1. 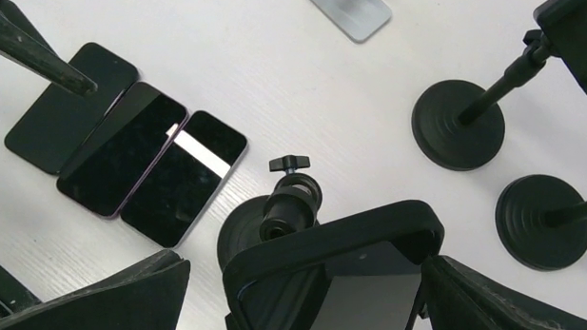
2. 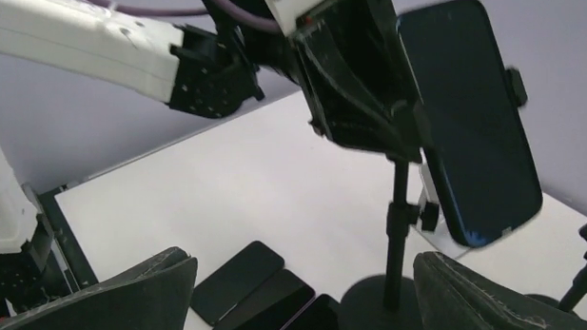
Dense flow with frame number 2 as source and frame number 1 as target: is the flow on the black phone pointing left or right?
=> left
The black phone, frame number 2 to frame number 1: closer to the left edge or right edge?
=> left edge
